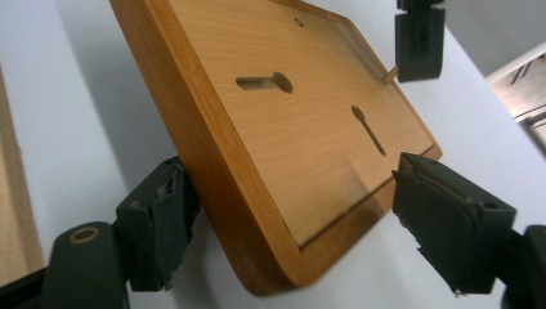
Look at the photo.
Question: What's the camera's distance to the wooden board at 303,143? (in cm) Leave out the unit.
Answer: 8.7

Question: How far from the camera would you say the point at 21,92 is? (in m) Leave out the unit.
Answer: 0.097

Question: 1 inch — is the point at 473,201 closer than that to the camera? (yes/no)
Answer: No

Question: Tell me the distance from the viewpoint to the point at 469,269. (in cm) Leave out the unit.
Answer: 6.6

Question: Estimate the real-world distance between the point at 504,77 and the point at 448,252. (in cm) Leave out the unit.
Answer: 375.8

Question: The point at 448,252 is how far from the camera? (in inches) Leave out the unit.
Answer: 2.8

